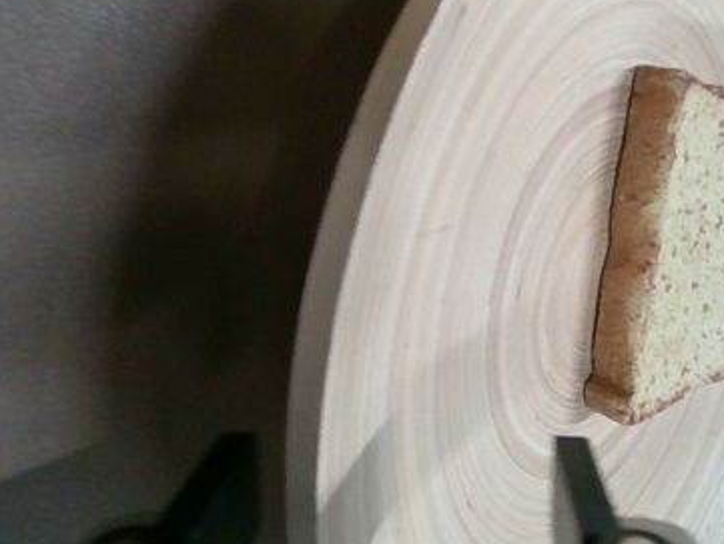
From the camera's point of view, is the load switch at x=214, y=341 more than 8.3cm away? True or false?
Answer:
This photo doesn't show any load switch.
Distance, the spot at x=468, y=265 to the spot at x=277, y=322? Use centimetres. Answer in a sentence.
Answer:
The distance of the spot at x=468, y=265 from the spot at x=277, y=322 is about 4.8cm.
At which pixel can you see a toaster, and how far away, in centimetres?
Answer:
I'd need a view that shows the toaster, and this one doesn't.
is there a plate here
True or false?
Answer:
True
Less than 40cm from the camera: is that where the spot at x=640, y=51 is? True or false?
Answer:
True
